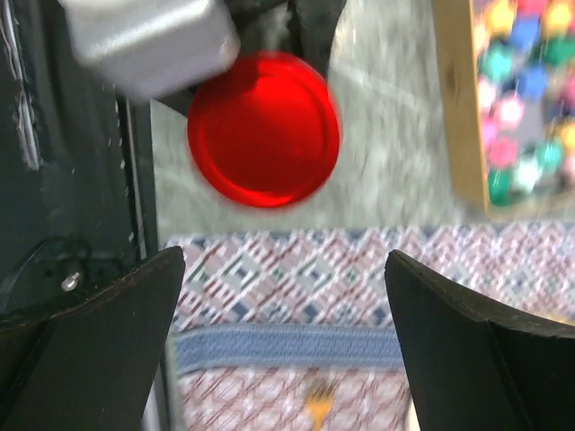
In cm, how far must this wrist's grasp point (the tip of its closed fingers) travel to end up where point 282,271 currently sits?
15.1

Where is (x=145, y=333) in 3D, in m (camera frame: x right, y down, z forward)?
(-0.048, 0.039, 0.115)

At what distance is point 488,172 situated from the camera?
0.898ft

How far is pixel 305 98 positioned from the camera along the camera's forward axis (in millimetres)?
135

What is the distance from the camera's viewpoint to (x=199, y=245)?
0.283 metres

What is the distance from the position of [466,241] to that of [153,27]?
288 millimetres

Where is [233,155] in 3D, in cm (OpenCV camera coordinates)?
(-2.5, -2.4, 14.4)

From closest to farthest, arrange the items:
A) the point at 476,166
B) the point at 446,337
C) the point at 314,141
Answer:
the point at 446,337 < the point at 314,141 < the point at 476,166

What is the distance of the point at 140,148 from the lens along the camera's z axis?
26.6 cm

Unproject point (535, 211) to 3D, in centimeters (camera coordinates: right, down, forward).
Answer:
(20.4, -0.2, 29.6)

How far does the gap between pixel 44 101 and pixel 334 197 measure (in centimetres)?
22.3

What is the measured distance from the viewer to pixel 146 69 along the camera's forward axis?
10.2cm

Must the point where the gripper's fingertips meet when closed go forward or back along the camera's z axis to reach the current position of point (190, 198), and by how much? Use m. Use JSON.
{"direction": "forward", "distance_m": 0.128}

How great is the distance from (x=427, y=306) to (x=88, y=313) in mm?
89

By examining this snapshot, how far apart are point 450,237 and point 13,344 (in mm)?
298

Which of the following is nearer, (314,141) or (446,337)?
(446,337)

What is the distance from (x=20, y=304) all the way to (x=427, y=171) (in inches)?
13.73

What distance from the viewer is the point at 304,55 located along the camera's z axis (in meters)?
0.162

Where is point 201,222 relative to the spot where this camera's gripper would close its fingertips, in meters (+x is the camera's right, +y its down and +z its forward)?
(-0.069, -0.012, 0.134)

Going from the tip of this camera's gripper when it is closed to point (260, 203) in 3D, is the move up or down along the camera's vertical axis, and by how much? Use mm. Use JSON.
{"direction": "up", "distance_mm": 23}

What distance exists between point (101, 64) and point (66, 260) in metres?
0.239

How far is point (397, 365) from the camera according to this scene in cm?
33.2

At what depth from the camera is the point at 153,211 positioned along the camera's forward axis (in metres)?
0.281

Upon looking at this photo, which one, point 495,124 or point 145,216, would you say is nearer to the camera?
point 495,124

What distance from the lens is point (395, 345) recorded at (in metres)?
0.325

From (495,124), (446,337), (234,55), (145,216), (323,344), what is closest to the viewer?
(446,337)

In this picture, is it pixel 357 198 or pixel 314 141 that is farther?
pixel 357 198
